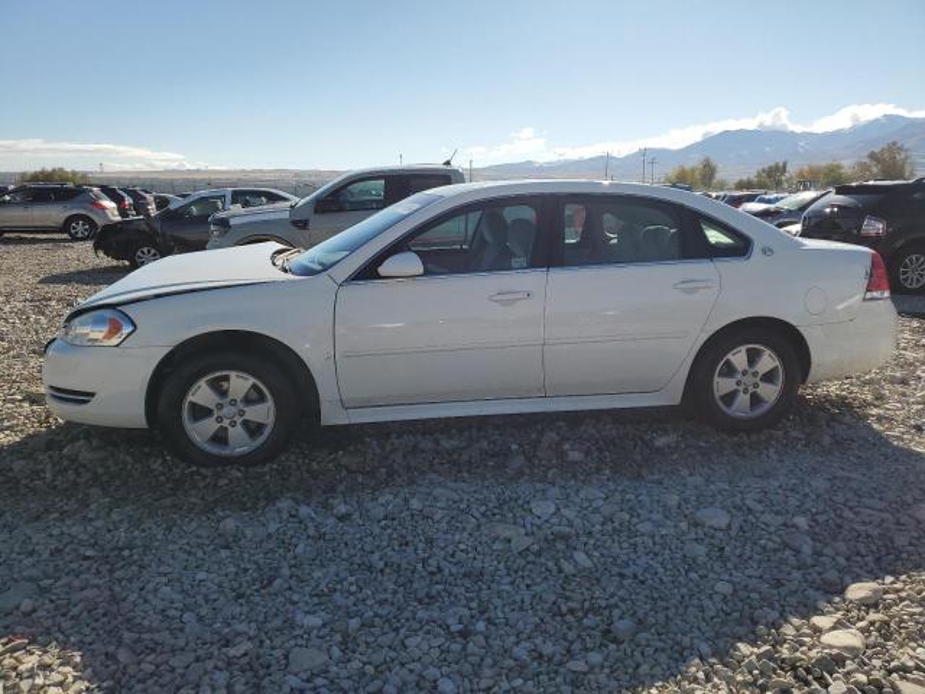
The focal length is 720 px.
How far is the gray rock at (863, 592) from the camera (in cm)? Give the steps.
Endpoints: (844, 593), (883, 593)
Actual size ≈ 16.0 cm
Size in the image = 883 - 844 = 39 px
Depth = focal length × actual size / size in the image = 720 × 16.0 / 39 = 295.4 cm
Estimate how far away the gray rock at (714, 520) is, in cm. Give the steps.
Endpoints: (694, 513), (730, 521)
Actual size ≈ 18.0 cm
Size in the image = √((730 - 694)² + (521 - 513)²) = 37 px
Depth = focal length × actual size / size in the image = 720 × 18.0 / 37 = 350.3 cm
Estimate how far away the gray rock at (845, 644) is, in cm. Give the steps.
Endpoints: (819, 638), (865, 644)
Actual size ≈ 17.0 cm
Size in the image = √((865 - 819)² + (644 - 638)²) = 46 px
Depth = focal length × actual size / size in the image = 720 × 17.0 / 46 = 266.1 cm
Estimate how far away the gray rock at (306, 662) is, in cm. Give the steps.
Endpoints: (288, 660), (328, 660)
Actual size ≈ 14.2 cm
Size in the image = 328 - 288 = 40 px
Depth = focal length × actual size / size in the image = 720 × 14.2 / 40 = 255.6 cm
